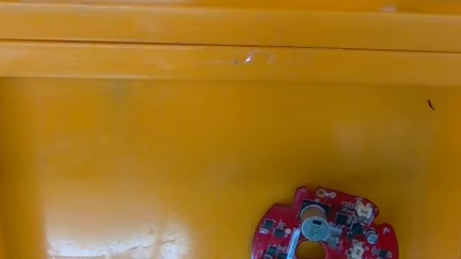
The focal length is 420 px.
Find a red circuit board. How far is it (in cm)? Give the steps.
Pixel: (354, 235)
Opposite edges: (252, 253), (394, 233)
Apparent span = √((394 − 252)² + (253 − 233)²) = 143 px
Physical span ≈ 8.9 cm
Distance = focal length × physical span / apparent span = 420 × 8.9 / 143 = 26.1 cm
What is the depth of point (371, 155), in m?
0.258
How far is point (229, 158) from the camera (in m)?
0.255
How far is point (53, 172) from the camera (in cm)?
25.4
